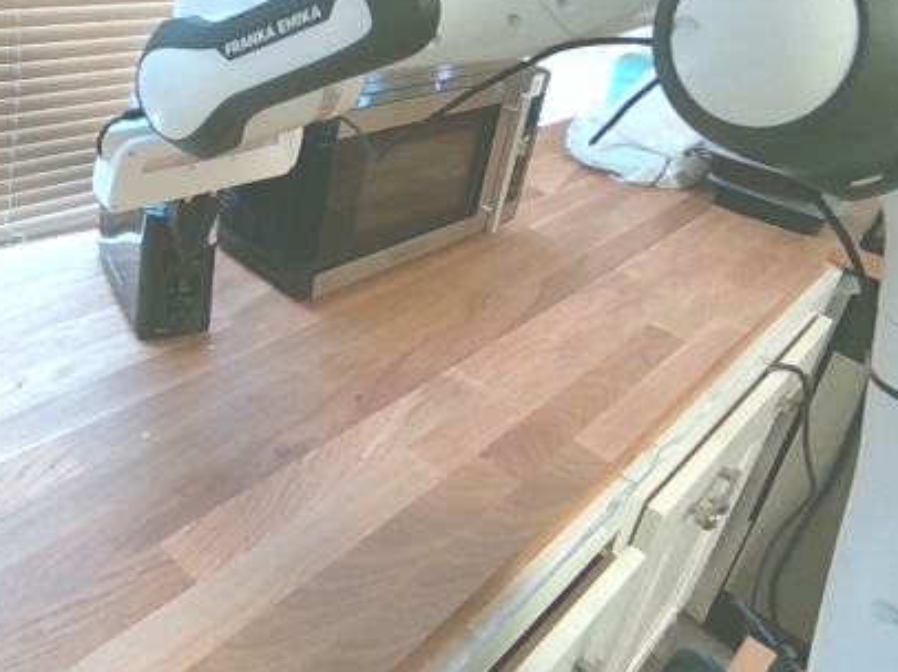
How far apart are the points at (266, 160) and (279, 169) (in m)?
0.02
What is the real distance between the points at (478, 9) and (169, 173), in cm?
37.8
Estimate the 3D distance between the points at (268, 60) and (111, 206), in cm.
27.7
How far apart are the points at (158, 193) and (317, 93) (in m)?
0.21
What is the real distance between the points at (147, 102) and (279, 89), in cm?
11.6
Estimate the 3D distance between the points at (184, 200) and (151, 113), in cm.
21.4
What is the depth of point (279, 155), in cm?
85.0
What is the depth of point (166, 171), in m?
0.77
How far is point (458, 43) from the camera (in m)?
0.49
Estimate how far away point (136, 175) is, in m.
0.75
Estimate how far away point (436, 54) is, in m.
0.50
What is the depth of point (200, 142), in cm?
60.4
